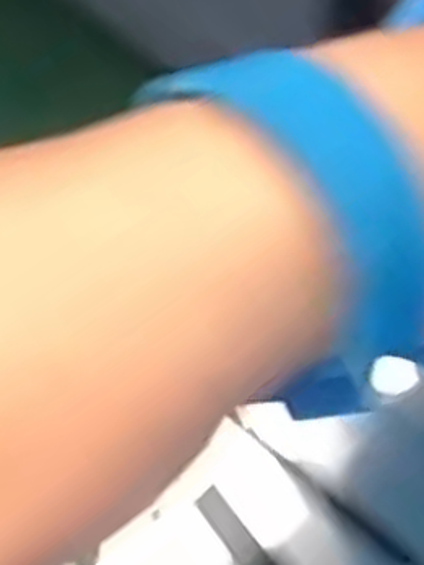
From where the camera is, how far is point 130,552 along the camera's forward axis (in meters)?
0.300

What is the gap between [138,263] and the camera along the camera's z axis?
13.7 cm

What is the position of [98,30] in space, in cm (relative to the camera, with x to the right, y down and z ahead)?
(-5.0, -11.1, 47.0)

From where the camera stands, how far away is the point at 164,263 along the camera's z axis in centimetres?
13.8

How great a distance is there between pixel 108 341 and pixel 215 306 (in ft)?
0.048

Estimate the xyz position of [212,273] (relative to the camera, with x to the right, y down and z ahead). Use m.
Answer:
(0.000, -0.001, 0.139)

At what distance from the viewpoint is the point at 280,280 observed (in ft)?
0.464

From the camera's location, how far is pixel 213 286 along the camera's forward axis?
5.46 inches

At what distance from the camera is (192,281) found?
138 mm

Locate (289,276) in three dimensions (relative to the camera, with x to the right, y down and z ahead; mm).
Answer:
(10, -1, 142)

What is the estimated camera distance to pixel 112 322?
134mm

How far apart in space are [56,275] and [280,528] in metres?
0.185

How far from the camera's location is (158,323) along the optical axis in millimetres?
136

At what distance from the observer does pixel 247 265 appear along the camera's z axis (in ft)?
0.461
